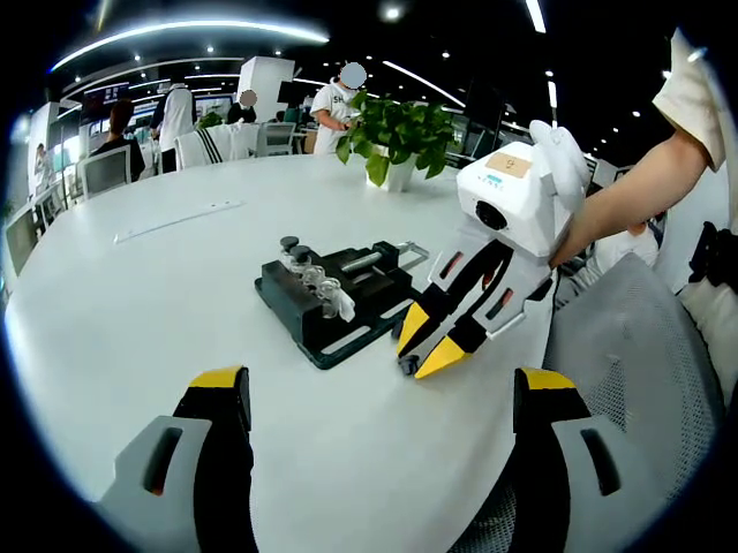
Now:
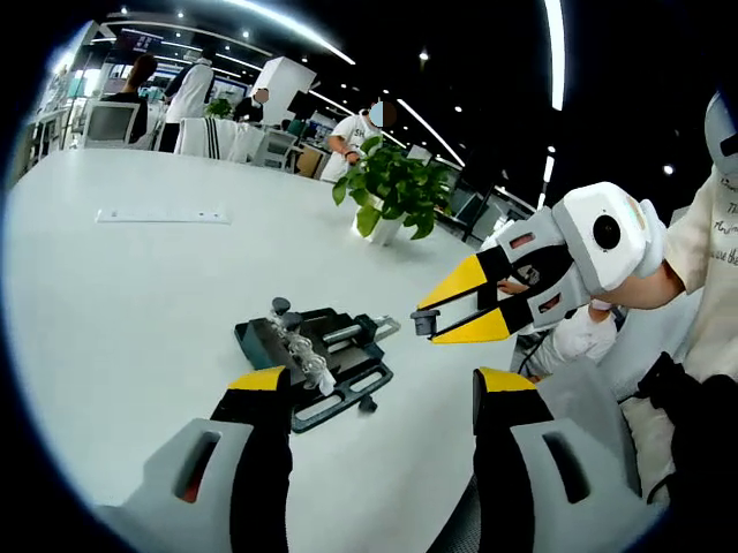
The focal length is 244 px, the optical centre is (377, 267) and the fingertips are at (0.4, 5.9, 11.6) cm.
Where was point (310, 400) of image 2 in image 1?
[338, 333]
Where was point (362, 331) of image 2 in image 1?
[383, 257]
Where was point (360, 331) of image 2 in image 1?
[380, 257]
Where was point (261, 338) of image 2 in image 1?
[275, 278]
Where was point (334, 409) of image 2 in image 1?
[364, 339]
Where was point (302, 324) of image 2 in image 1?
[317, 259]
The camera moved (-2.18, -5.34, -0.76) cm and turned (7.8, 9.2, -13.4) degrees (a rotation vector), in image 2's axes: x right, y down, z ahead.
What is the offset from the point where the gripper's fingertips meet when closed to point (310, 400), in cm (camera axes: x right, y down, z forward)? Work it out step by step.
In image 1: (338, 333)
Lens distortion: too large to triangulate
Depth by eye ≈ 20.1 cm
Right of the camera ≈ -6.4 cm
Down from the camera ≈ 12.7 cm
Offset = (right, down, depth) - fingertips = (-6.4, 12.7, 20.1) - (0.4, 5.9, 11.6) = (-6.8, 6.8, 8.5) cm
Would closing now pinch that exact spot? no
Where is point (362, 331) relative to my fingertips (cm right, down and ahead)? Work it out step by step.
In image 1: (383, 257)
Lens distortion: small
Corrected for the turn = (383, 257) rotated by (-7.8, -9.2, 13.4) degrees = (342, 287)
Parallax in y = 287 - 331 = -44 px
Pixels from centre = 287 - 267 = 20 px
Depth = (focal length · move down - pixels from centre · move ahead) / parallax = (244 · (-5.34) - 20 · (-0.76)) / (-44) = (-1302.96 - (-15.2)) / (-44) = -1287.76 / (-44) = 29.3 cm
Right of the camera ≈ -1.8 cm
Down from the camera ≈ 7.9 cm
Offset = (right, down, depth) - fingertips = (-1.8, 7.9, 29.3) - (0.4, 5.9, 11.6) = (-2.2, 2.0, 17.7) cm
Would closing now pinch that exact spot? no
